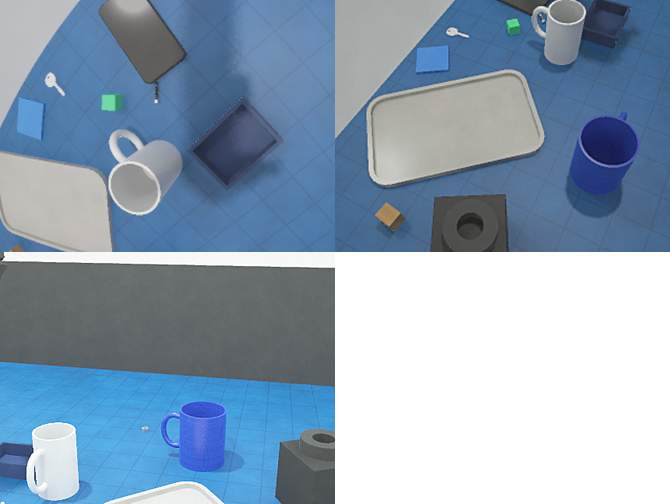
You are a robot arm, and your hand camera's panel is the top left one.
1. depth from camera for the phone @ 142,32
approx. 37.9 centimeters
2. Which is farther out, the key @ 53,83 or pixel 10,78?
pixel 10,78
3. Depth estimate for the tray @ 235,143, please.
approx. 37.2 centimeters
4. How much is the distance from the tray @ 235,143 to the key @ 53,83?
approx. 30.3 centimeters
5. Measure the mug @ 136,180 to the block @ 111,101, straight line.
approx. 11.4 centimeters
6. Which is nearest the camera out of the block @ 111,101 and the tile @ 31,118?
the block
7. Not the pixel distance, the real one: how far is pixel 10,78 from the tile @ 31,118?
approx. 141.7 centimeters
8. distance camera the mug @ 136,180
approx. 38.8 centimeters
